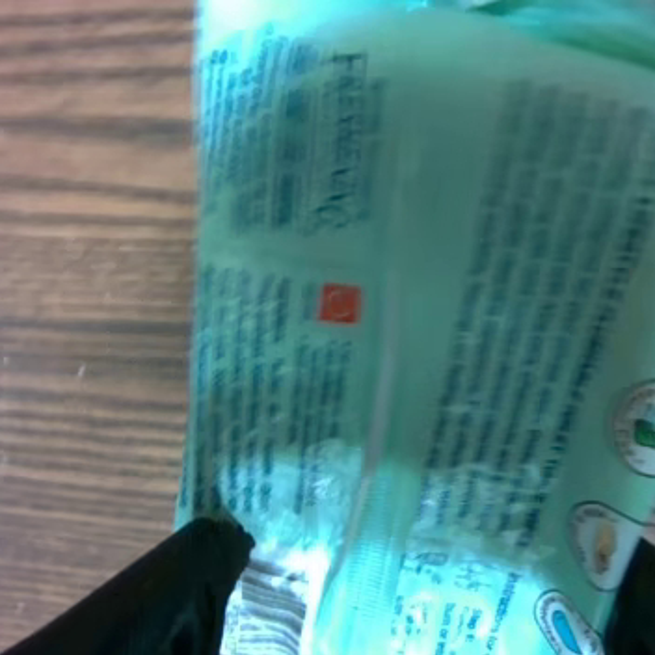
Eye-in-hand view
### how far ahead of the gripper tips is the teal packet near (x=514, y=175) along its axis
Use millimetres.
6mm.

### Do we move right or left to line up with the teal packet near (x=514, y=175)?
Right.

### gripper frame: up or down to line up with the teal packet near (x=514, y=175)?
Up.

